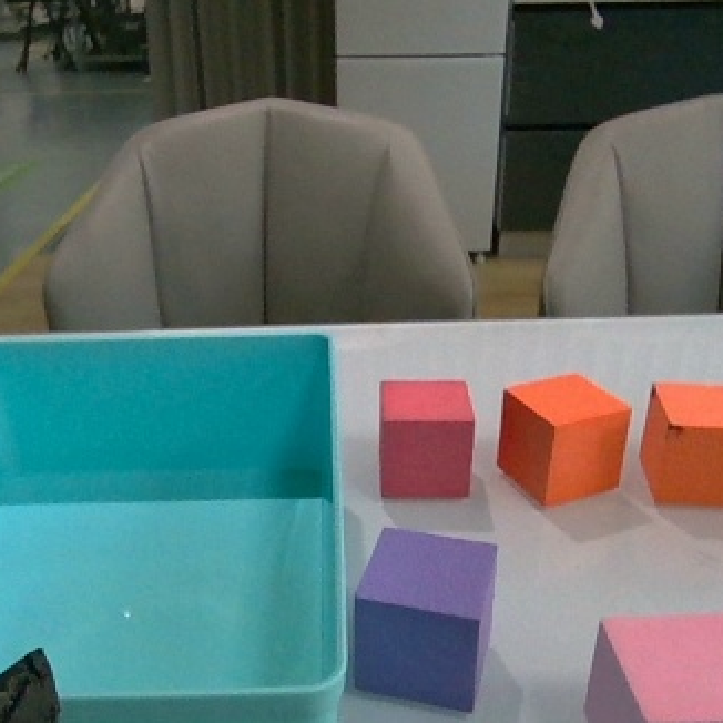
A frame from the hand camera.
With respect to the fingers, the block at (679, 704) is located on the right.
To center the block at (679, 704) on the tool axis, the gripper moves 13 centimetres to the right and 18 centimetres down.
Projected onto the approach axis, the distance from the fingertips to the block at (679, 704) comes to 17 centimetres.
